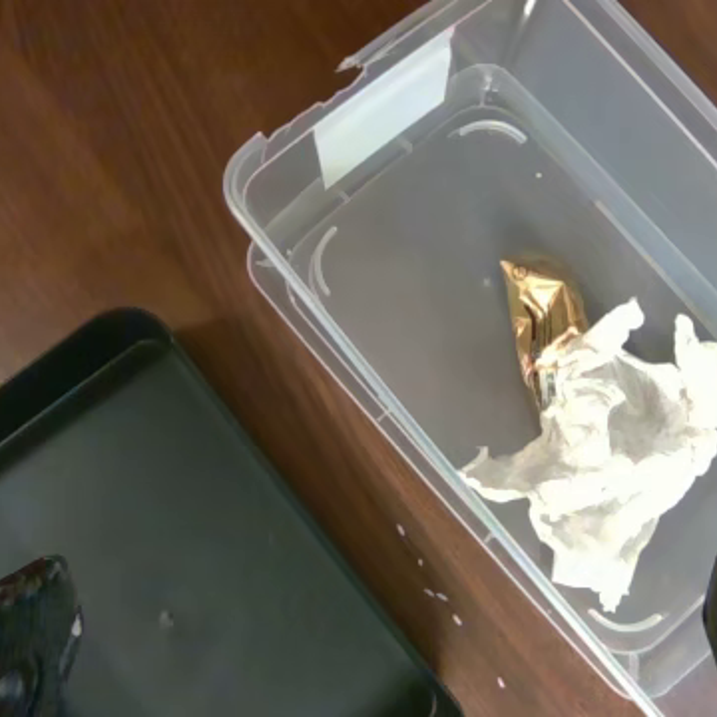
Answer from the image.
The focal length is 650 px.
Which direction, right or left, takes the gripper closer to the shallow black tray seen at (102, 469)?

left

Is the gold wrapper to the left or right of the shallow black tray seen at (102, 469) in the image?

right

In image coordinates, must the gold wrapper move up or down to reach the shallow black tray seen at (102, 469)?

down

